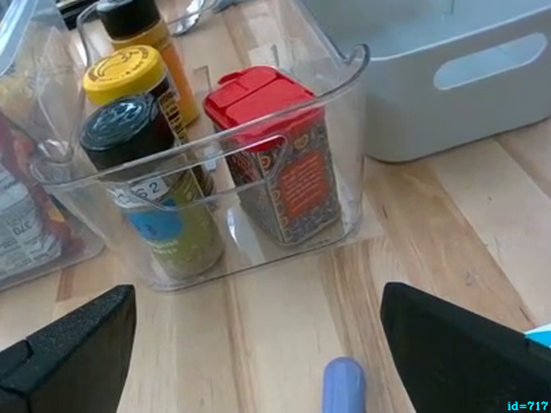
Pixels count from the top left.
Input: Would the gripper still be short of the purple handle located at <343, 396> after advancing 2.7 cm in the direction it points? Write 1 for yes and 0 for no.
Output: 1
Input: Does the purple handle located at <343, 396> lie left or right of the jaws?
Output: Right
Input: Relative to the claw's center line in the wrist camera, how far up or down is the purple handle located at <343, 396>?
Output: Down: 8.5 cm
